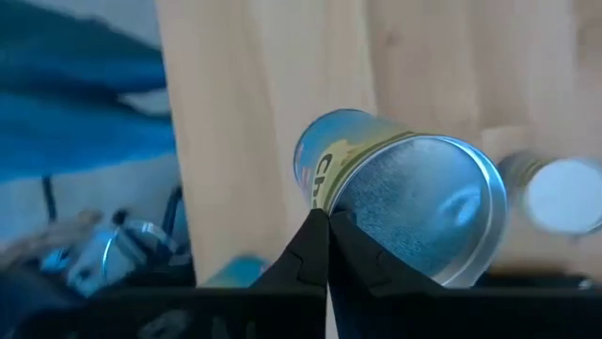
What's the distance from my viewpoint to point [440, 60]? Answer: about 0.357 m
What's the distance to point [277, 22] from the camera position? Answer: about 0.258 m
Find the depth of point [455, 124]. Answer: about 0.360 m
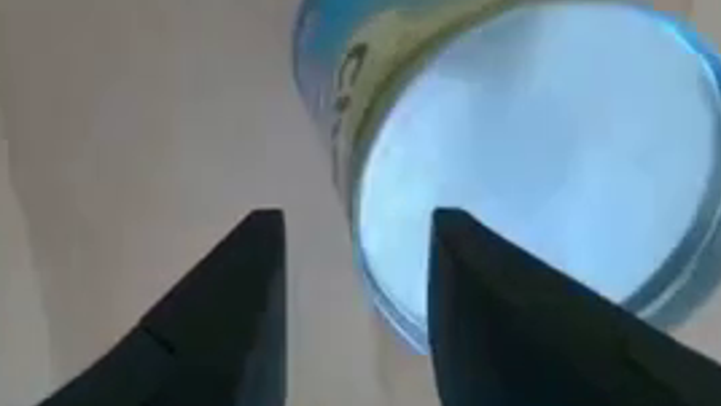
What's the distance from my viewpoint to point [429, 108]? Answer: about 0.141 m
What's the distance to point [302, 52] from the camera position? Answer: about 0.214 m
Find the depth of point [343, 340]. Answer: about 0.268 m
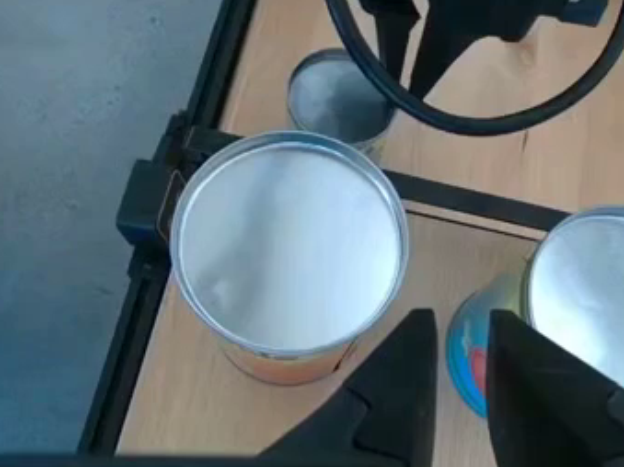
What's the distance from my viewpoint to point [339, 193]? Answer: about 0.185 m
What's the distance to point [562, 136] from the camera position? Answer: about 0.477 m
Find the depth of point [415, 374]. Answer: about 0.079 m
